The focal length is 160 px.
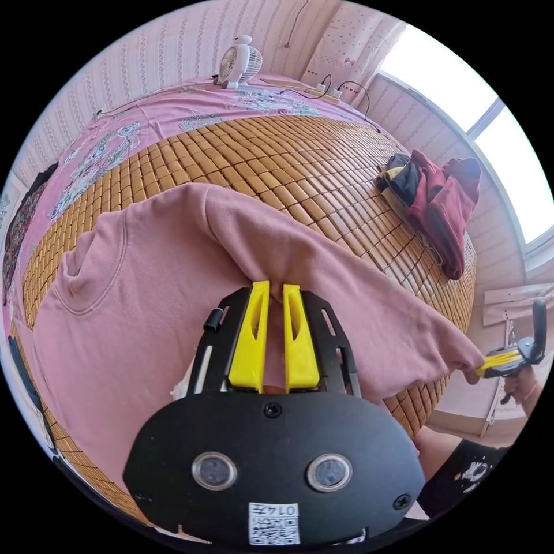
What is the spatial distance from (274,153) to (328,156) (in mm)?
167

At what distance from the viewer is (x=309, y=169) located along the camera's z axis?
33.6cm

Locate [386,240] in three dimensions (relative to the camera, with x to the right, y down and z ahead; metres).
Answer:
(0.253, -0.097, 0.325)

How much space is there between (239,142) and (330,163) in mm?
252

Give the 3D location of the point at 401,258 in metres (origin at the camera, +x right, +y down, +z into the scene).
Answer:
(0.296, -0.057, 0.322)

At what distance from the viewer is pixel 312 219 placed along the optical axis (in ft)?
0.958

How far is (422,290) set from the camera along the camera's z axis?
1.030 ft

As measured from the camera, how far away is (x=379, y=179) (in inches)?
14.74

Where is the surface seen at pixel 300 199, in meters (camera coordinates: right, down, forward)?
(0.044, -0.166, 0.300)

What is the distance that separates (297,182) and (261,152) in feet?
0.425

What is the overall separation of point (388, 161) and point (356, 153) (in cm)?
17.9

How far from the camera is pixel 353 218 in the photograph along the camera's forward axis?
1.043 ft

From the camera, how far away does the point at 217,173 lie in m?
0.279

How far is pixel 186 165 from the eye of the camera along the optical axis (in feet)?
0.886

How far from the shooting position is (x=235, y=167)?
0.293 meters

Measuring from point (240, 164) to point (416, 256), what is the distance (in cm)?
49.1

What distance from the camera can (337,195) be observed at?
32.8 cm

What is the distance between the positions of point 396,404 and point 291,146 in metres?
0.666

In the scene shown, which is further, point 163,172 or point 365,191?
point 365,191

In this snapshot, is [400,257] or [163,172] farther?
[400,257]
